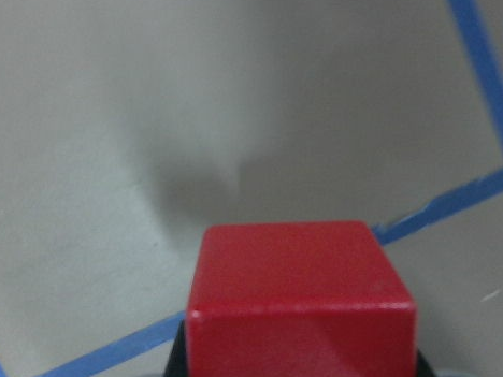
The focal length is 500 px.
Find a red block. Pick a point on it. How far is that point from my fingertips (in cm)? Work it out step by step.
Where the fingertips would meet: pixel (287, 344), depth ~ 16.0 cm
Red block: pixel (302, 312), depth ~ 10.5 cm
Forward = object depth - fingertip depth = 10.5 - 16.0 = -5.5 cm
Right of the fingertips ~ -0.1 cm
Down from the fingertips ~ -2.7 cm
Total distance = sqrt(forward**2 + right**2 + down**2) = sqrt((-5.5)**2 + (-0.1)**2 + (-2.7)**2) = 6.1 cm
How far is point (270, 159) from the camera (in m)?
0.202
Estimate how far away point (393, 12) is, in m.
0.194
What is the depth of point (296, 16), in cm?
19.4
